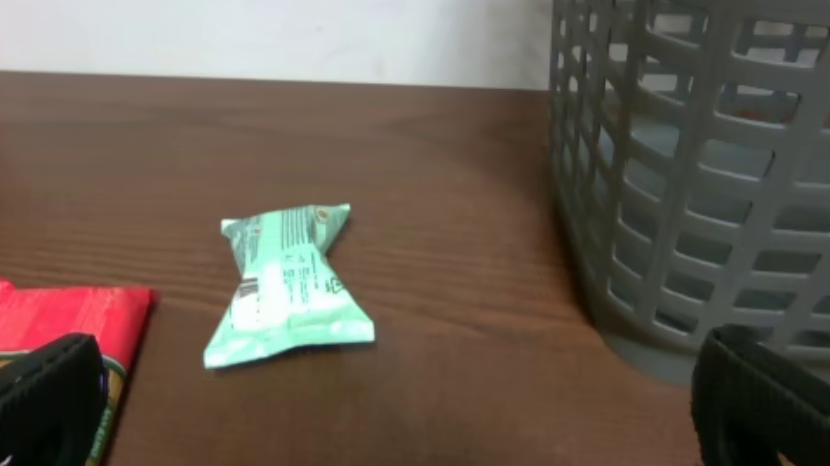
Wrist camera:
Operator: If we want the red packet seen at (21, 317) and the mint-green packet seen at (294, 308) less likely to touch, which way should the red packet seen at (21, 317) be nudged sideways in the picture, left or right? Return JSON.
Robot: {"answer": "left"}
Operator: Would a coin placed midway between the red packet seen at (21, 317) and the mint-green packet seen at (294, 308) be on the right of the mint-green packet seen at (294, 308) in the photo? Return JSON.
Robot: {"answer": "no"}
